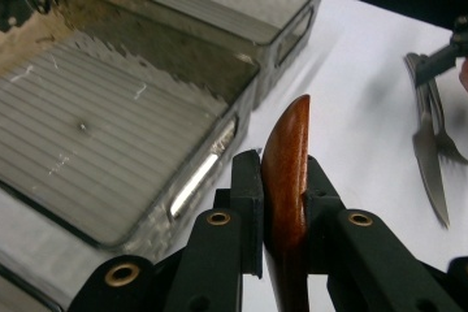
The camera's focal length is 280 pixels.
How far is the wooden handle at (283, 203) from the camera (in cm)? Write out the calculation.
Actual size ≈ 1.1 cm
Opposite edges: (265, 203), (303, 203)
Size in the image = 303 − 265 = 38 px
Distance = focal length × actual size / size in the image = 280 × 1.1 / 38 = 8.1 cm
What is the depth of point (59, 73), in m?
0.283
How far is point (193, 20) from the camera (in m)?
0.228
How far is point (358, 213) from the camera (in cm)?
7.2
